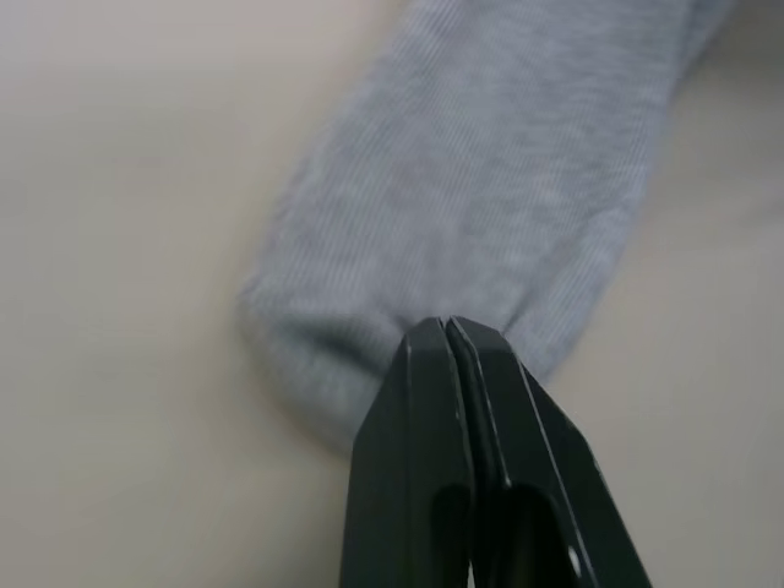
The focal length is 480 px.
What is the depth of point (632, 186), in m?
0.110
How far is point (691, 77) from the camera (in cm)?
12.3
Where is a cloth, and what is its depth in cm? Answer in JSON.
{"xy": [472, 189], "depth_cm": 10.5}
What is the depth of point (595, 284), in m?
0.103
